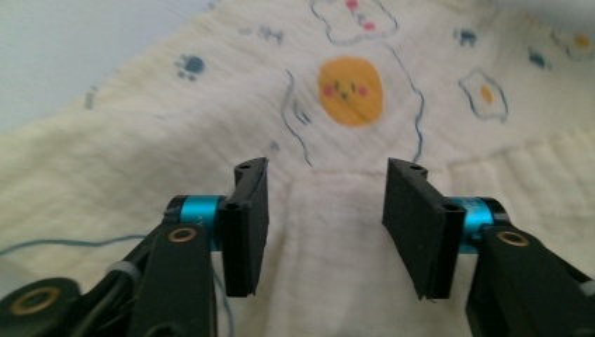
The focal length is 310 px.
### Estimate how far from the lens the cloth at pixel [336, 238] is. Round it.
The estimated depth of the cloth at pixel [336, 238] from the camera is 10cm.

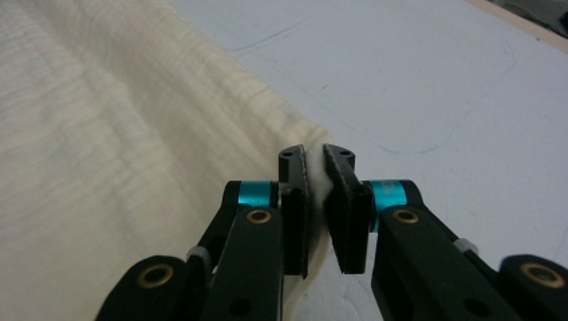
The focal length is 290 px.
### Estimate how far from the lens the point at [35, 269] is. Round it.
The estimated depth of the point at [35, 269] from the camera is 11cm.

